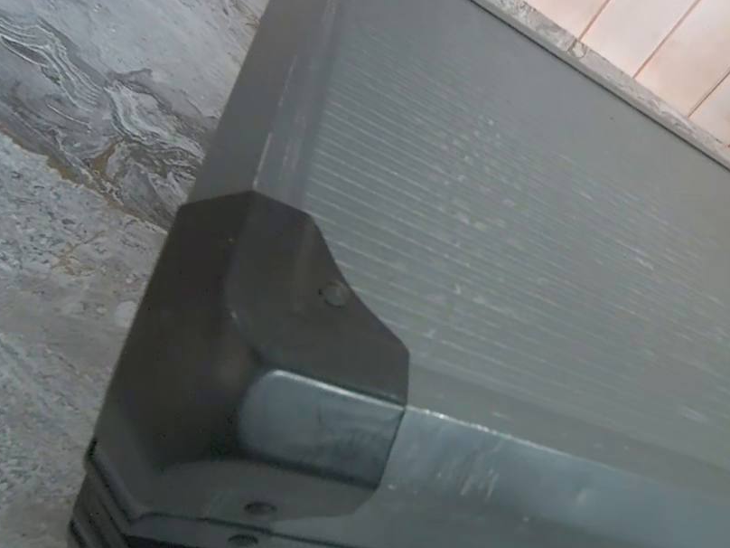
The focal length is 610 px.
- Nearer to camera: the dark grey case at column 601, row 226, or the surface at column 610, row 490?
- the surface at column 610, row 490
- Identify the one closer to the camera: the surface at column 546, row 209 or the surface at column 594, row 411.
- the surface at column 594, row 411
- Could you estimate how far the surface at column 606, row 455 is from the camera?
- 14.6 centimeters
